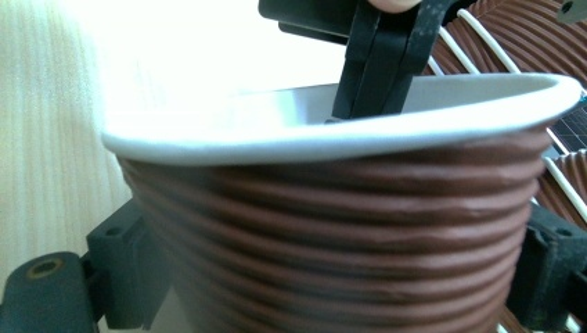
Q1. Which one is less deep in the scene, the spot at pixel [74, 161] or the spot at pixel [224, 22]?
A1. spot at pixel [74, 161]

Q2. quick check: the spot at pixel [114, 319] or the spot at pixel [132, 114] closer to cam?
A2. spot at pixel [114, 319]

Q3. Length of the straight line joining the spot at pixel [114, 319] and the spot at pixel [572, 251]? (Unit: cm) Digits only.
A3. 10.0

Q4. camera to the spot at pixel [128, 72] distance pls
(Unit: cm) Digits only.
A4. 16.8

Q5. Need depth of the spot at pixel [572, 251] from the camera. (Unit: cm) Digits only.
A5. 6.1

